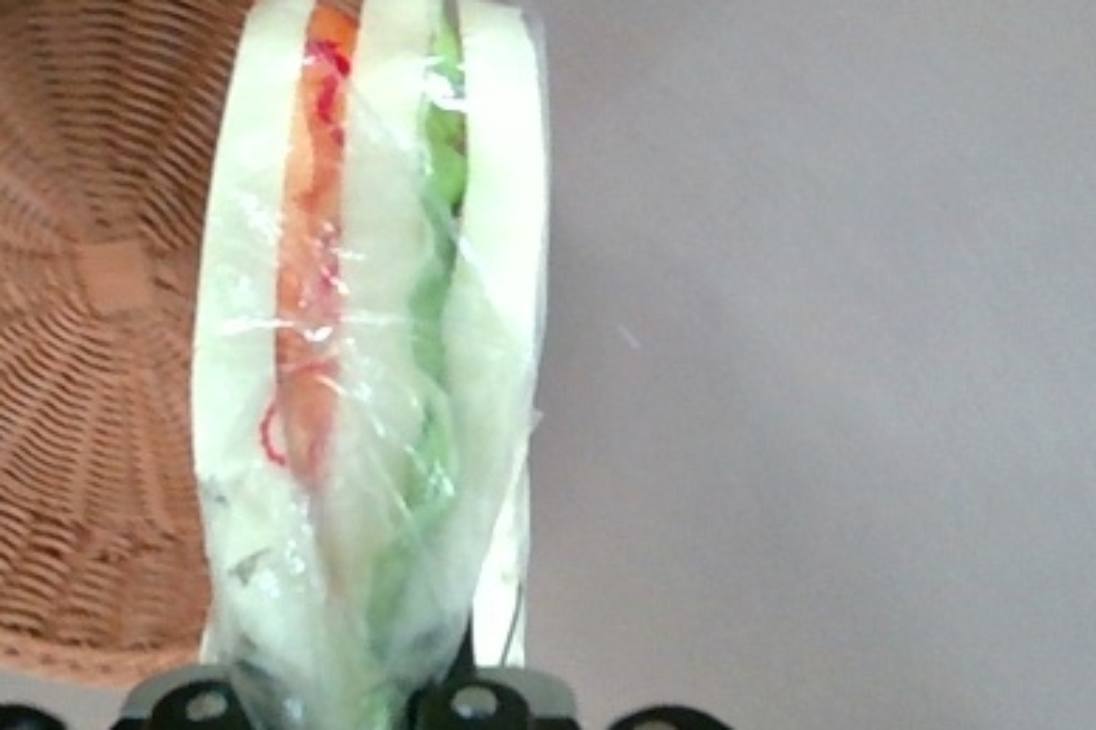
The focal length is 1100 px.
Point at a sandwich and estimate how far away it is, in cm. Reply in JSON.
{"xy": [373, 390], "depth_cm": 12.6}
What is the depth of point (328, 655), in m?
0.120
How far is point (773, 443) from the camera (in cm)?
41.5
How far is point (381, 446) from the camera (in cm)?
12.5
